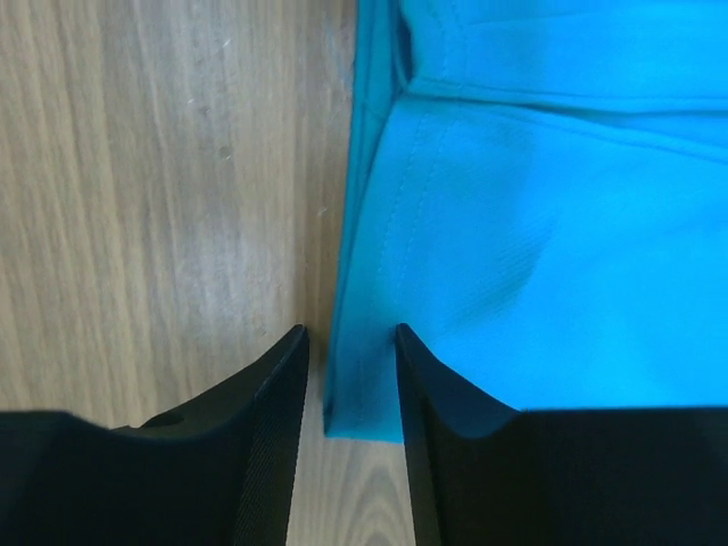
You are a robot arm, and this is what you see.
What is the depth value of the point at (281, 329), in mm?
155 mm
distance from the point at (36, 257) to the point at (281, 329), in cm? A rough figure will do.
8 cm
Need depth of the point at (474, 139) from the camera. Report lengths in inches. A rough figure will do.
6 in
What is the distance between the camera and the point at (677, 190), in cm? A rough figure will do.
15 cm
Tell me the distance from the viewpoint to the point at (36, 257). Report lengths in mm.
145 mm
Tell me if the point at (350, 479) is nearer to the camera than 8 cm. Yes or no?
no
